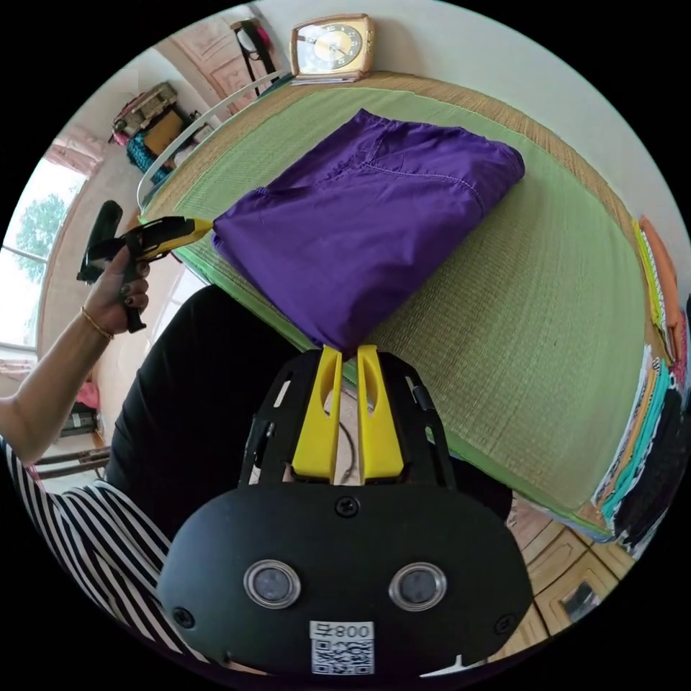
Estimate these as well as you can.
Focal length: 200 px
Distance of the spot at (x=426, y=340) from the lens (cm)? Return JSON. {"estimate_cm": 20.1}
Depth reading at the spot at (x=317, y=422) (cm)? Return JSON. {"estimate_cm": 7.4}
Tell me the distance from the viewpoint to the spot at (x=484, y=348). Answer in cm. Return JSON. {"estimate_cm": 19.0}
Nearer to camera: the spot at (x=444, y=366), or the spot at (x=404, y=408)? Return JSON. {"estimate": "spot at (x=404, y=408)"}
So how far away from us is the spot at (x=186, y=324) in this picture (cm)? Return JSON. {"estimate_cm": 20.2}
What distance separates the spot at (x=454, y=375) from the camera (cm)? Return JSON. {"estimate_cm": 19.1}
Estimate the distance that separates the spot at (x=317, y=422) and the spot at (x=484, y=348). Answer in cm. Return JSON. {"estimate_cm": 20.0}
